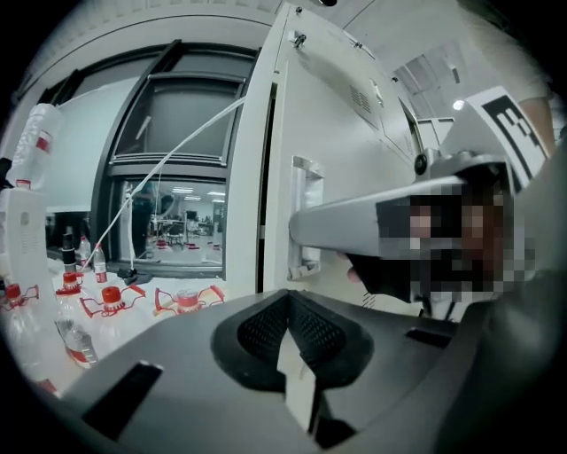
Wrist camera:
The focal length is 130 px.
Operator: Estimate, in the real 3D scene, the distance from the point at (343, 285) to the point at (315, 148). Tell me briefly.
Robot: Around 157mm, point to point.
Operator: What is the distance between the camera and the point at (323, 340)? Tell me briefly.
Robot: Maybe 63mm.
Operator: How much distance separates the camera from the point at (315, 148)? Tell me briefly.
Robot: Its depth is about 131mm.
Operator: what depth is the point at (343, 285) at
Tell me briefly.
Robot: Depth: 141mm.
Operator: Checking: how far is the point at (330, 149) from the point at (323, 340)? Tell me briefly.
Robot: It comes to 177mm.
